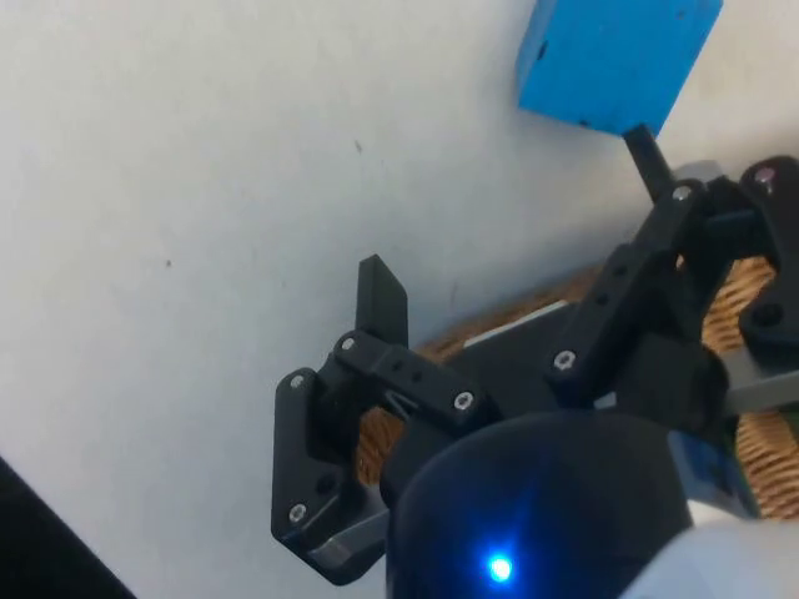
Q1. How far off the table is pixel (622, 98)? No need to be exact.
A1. 5 centimeters.

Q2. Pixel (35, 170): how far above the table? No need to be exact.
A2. 0 centimeters.

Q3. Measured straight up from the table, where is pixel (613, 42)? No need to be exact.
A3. 5 centimeters.

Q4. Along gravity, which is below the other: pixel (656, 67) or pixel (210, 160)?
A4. Pixel (210, 160).

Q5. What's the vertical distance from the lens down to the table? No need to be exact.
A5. 30 centimeters.

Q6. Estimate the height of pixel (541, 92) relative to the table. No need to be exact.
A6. 5 centimeters.

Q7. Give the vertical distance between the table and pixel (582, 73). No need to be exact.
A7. 5 centimeters.

